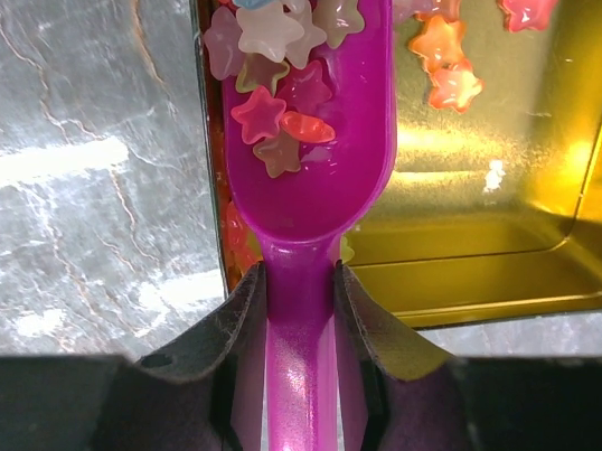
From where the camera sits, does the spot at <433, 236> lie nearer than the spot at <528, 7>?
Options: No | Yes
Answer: No
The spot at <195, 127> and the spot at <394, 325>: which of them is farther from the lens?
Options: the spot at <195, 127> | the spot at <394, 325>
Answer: the spot at <195, 127>
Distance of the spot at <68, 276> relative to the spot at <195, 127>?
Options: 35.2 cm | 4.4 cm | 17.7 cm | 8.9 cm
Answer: 8.9 cm
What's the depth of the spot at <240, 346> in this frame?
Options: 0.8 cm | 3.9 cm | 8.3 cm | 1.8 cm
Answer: 8.3 cm
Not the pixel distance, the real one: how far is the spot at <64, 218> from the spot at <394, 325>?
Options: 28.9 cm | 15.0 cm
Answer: 15.0 cm
